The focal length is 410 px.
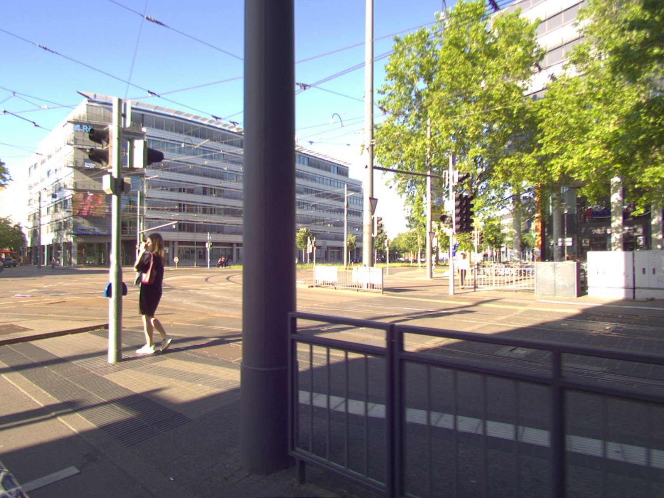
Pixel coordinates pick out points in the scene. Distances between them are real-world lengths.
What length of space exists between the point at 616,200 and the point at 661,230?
26.1ft

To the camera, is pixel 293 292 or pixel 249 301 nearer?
pixel 249 301

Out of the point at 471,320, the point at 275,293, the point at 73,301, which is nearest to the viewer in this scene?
the point at 471,320

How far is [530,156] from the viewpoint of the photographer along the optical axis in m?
29.5

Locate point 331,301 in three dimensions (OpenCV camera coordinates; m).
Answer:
(-0.03, 1.72, 14.04)

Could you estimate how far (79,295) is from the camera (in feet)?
52.7

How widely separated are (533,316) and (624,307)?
8.75 ft

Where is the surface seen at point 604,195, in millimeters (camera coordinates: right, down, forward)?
(20135, -3832, 31919)

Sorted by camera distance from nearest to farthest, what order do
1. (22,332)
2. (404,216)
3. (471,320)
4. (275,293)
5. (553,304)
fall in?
(22,332) → (471,320) → (553,304) → (275,293) → (404,216)

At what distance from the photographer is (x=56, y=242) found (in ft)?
221

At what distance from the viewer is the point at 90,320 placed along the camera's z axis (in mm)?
9260

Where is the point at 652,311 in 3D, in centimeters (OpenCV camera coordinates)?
(759, 144, 1033)

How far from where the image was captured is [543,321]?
939cm

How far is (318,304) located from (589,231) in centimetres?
4737

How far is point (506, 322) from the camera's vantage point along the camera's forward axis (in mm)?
9493

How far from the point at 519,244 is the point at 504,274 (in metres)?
33.1

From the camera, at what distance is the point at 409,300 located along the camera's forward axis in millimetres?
14296

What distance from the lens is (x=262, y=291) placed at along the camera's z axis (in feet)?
60.6

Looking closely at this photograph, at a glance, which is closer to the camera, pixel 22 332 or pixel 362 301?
pixel 22 332

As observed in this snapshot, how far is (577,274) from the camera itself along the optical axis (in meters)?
13.4

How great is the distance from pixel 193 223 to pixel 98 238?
49.4ft

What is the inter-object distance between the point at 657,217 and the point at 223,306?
45557 mm

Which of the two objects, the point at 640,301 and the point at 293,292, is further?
the point at 293,292
